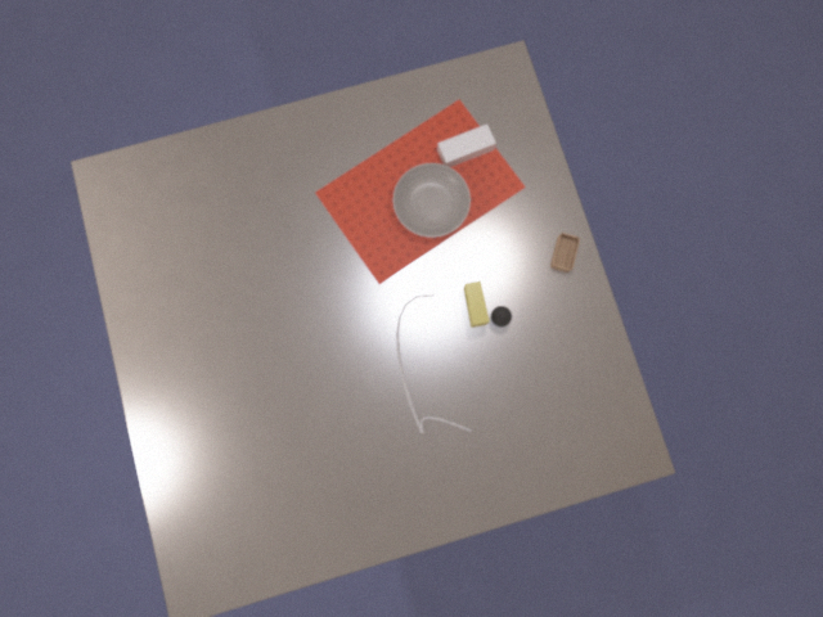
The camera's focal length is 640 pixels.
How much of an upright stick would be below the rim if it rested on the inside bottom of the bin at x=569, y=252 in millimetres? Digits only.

20

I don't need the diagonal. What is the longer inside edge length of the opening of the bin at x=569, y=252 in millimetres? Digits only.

62

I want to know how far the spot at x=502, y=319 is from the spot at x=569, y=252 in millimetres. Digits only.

195

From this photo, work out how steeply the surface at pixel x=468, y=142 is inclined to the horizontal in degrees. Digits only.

0

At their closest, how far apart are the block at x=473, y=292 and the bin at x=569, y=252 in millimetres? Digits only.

143

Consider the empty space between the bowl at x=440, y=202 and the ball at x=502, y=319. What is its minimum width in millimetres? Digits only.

164

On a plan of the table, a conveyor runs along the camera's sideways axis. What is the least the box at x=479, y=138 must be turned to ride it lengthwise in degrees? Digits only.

22

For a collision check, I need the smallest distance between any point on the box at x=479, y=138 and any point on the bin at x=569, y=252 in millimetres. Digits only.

213

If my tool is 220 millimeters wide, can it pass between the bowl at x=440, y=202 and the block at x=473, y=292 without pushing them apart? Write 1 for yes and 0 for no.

0

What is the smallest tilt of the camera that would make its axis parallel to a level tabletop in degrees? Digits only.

80

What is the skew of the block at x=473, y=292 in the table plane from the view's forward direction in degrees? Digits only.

12

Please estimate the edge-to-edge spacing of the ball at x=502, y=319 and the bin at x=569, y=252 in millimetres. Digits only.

120

